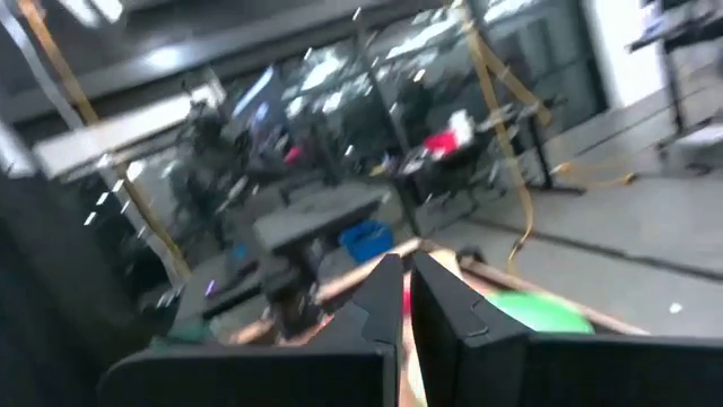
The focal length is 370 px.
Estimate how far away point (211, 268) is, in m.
1.48
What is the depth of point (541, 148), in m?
3.32
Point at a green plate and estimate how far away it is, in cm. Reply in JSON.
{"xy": [548, 315], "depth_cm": 53.4}
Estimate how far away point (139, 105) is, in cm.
302.3
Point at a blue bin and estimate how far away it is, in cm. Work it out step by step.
Position in the image: (367, 241)
Edge pixels: (348, 249), (390, 228)
Size in pixels = √((390 − 348)² + (249 − 228)²) = 47 px
Actual size ≈ 44.7 cm
Distance from the camera = focal length × actual size / size in pixels = 370 × 44.7 / 47 = 351.9 cm
